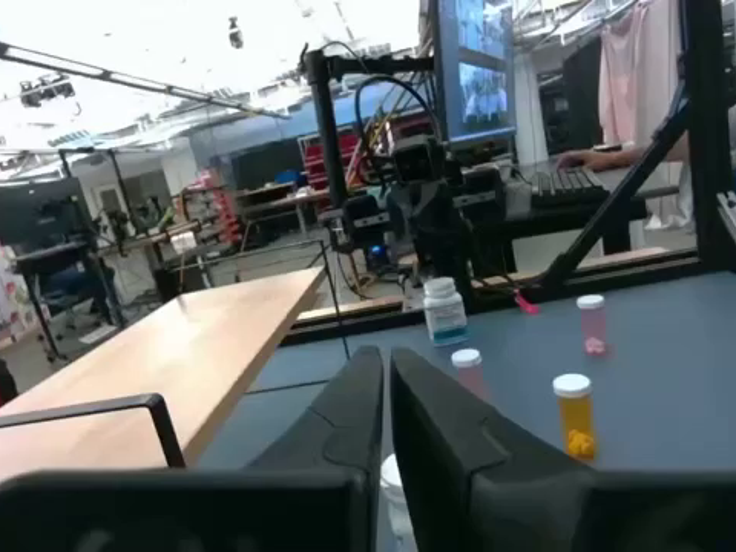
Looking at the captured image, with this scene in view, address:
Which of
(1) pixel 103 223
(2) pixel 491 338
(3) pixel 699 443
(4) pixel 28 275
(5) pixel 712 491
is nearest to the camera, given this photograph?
(5) pixel 712 491

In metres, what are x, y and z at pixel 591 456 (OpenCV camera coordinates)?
(0.149, 0.121, 0.338)

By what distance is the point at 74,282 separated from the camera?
4011 mm

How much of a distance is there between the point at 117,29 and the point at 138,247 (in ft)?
5.794

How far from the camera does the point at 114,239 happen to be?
13.837 ft

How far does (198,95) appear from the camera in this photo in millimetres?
4196

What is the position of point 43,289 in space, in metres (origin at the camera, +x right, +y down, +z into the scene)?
(-2.688, 0.108, 3.937)

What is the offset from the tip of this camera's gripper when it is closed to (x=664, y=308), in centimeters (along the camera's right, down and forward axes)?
(28.7, 1.2, 39.2)

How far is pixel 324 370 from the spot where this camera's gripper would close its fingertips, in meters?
0.439

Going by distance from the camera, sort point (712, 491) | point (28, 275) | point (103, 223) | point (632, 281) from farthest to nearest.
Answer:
point (103, 223)
point (28, 275)
point (632, 281)
point (712, 491)

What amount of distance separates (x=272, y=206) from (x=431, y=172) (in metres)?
3.782

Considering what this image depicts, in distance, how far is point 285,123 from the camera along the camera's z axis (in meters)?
4.392

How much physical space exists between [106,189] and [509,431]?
15.667ft

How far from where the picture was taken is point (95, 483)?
3.4 centimetres

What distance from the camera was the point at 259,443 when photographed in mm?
435

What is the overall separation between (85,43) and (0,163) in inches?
50.35

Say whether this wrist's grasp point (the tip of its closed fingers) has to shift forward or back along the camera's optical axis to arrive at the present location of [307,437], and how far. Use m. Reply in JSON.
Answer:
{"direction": "back", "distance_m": 0.044}

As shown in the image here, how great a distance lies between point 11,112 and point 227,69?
1864mm

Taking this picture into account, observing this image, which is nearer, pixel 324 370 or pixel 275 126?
pixel 324 370

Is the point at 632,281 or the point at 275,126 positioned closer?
the point at 632,281

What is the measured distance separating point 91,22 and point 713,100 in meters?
4.476

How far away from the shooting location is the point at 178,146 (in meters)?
4.301

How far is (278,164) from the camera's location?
4.336 metres

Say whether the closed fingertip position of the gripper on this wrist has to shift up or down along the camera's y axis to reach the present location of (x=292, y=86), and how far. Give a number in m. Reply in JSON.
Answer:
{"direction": "up", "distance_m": 1.678}

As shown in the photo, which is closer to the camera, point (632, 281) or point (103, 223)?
point (632, 281)

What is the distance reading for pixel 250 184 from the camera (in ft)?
14.190

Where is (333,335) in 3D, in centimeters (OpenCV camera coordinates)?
(-4.6, 7.6, 64.0)
